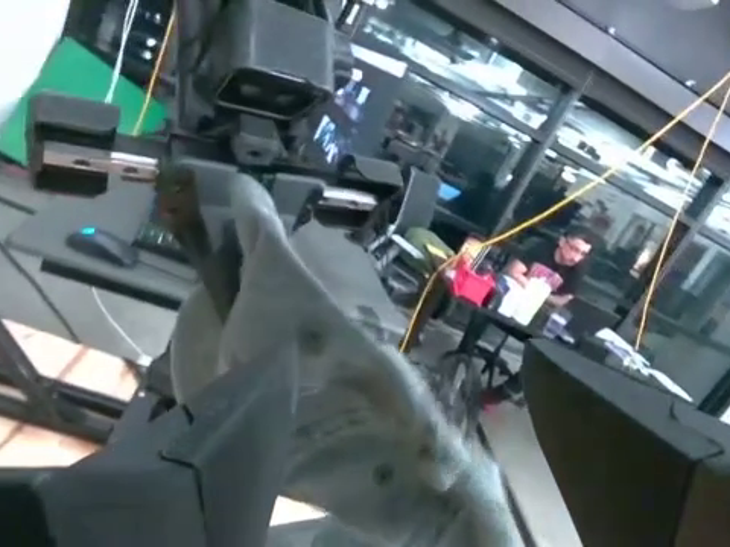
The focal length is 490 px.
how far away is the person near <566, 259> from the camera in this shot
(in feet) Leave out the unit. 9.5
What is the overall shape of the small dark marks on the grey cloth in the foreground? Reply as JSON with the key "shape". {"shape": "round"}
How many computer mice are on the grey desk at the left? Just one mouse
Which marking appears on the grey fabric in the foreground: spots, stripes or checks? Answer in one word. Spots
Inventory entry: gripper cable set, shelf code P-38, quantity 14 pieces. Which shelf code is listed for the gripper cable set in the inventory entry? The gripper cable set is listed under shelf code P-38.
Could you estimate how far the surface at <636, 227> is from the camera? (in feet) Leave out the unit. 12.3
